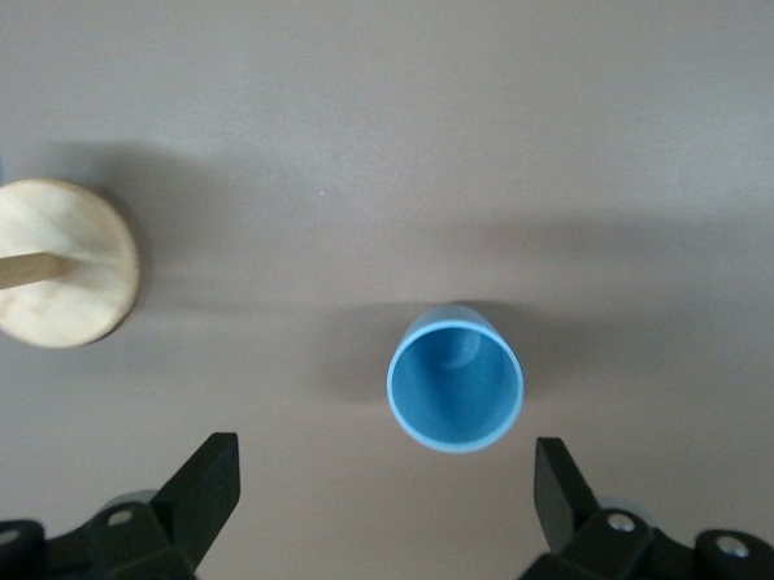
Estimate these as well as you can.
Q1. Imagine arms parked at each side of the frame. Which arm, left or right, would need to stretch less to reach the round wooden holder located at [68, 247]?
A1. left

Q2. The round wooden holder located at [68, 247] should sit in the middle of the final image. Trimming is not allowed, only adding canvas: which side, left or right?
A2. left

